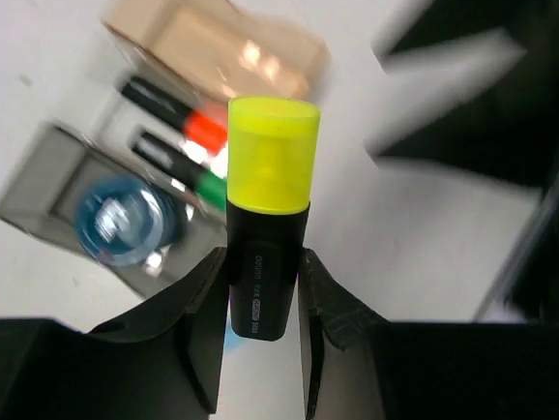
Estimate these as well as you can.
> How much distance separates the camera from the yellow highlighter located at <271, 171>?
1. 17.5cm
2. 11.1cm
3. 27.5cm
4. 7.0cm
2
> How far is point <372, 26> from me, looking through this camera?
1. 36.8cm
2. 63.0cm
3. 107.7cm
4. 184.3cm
1
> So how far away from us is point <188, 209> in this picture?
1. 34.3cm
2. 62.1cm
1
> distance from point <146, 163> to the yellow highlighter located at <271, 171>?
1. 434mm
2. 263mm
2
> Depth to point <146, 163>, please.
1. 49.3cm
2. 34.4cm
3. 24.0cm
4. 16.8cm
2
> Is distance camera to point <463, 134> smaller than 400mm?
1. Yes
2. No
1
